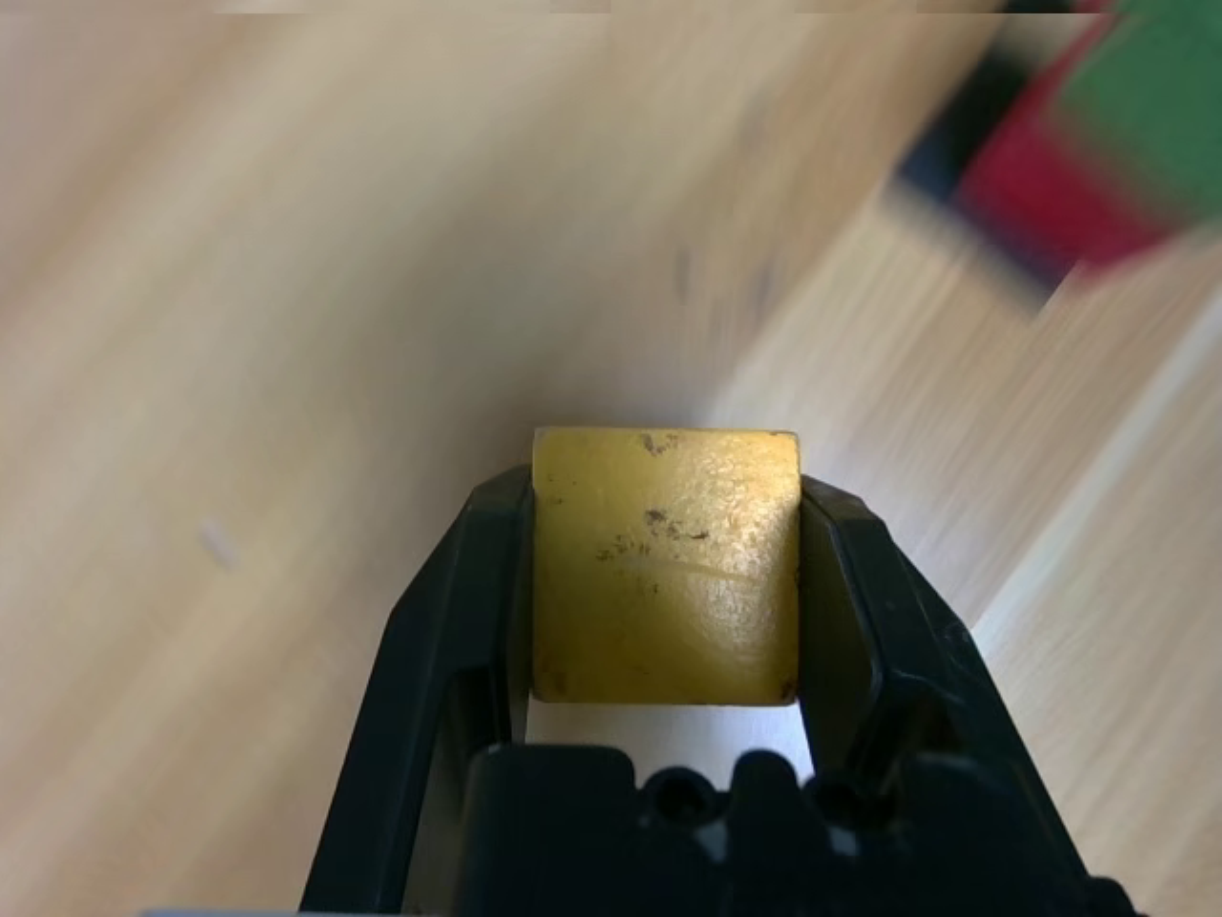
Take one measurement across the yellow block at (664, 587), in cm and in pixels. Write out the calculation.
Actual size ≈ 3.9 cm
Opposite edges: (663, 704), (667, 429)
Size in the image = √((667 - 663)² + (704 - 429)²) = 275 px
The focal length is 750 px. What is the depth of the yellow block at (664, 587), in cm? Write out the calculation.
Depth = focal length · actual size / size in the image = 750 · 3.9 / 275 = 10.6 cm
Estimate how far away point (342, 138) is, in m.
0.167
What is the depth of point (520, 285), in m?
0.165
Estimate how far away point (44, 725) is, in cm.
16.0
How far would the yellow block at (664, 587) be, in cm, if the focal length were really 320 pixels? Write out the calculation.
Depth = focal length · actual size / size in the image = 320 · 3.9 / 275 = 4.5 cm
